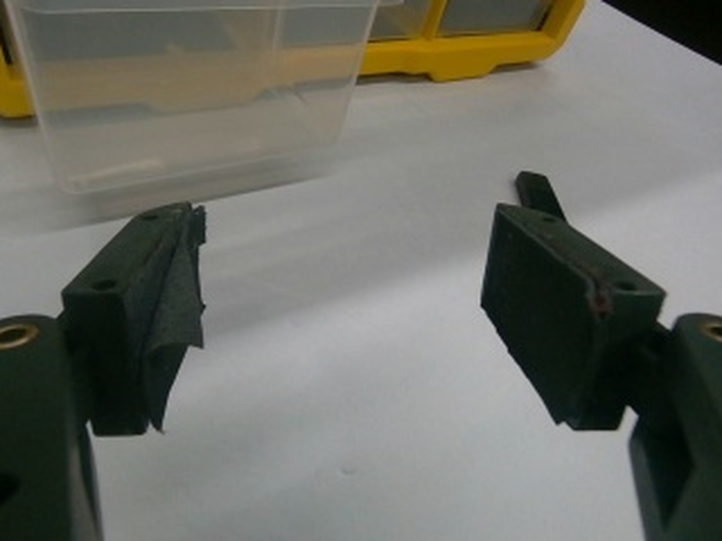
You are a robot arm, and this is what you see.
- point (330, 357)/point (702, 291) farther from lens: point (702, 291)
- depth of point (57, 136): 143 millimetres
- point (583, 95) → point (280, 194) length: 281 millimetres
- lens-to-point (280, 194) distance: 224 millimetres
